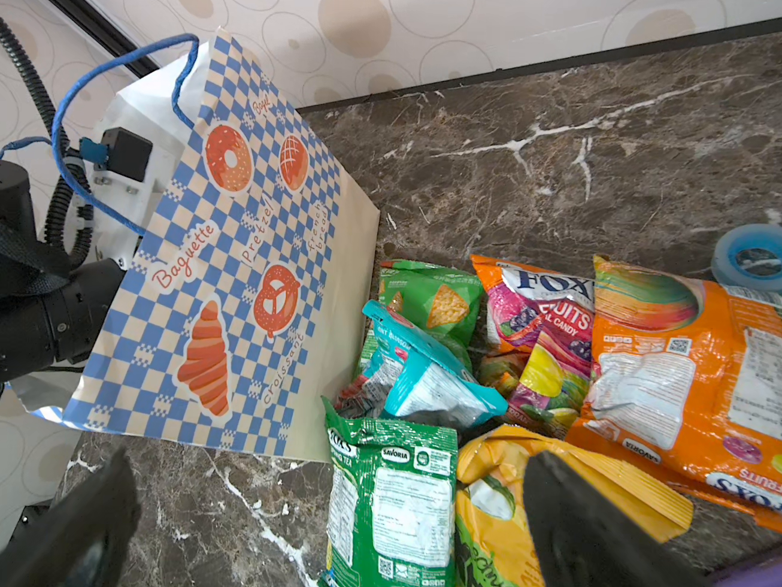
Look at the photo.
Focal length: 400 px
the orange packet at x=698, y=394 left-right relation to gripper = right
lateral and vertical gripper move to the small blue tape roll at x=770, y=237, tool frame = 32.0 centimeters to the right / 3.8 centimeters down
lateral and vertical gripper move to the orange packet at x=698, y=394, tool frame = 24.0 centimeters to the right / 11.0 centimeters down
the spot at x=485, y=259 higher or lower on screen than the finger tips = higher
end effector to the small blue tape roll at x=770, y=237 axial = 19.7 centimeters
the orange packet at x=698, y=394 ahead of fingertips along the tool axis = 12.9 centimeters
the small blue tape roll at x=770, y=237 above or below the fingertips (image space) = above
